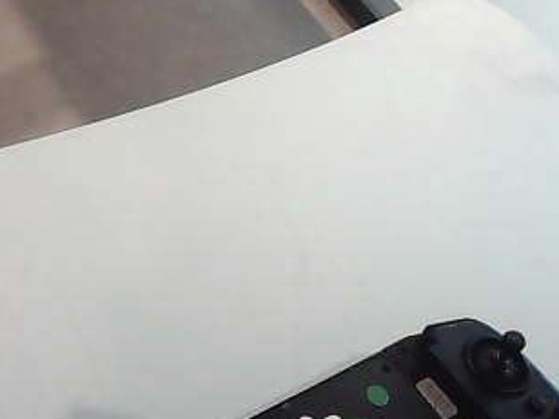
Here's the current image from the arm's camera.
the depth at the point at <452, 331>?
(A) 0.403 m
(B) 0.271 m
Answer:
A
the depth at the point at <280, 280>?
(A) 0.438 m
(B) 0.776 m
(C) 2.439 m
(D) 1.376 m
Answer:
A
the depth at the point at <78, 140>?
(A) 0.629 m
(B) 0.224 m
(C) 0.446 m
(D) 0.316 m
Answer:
C
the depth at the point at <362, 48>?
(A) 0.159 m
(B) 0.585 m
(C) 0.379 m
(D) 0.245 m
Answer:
B
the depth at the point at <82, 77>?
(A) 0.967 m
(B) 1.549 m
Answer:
B
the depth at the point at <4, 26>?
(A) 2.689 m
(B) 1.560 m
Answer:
B
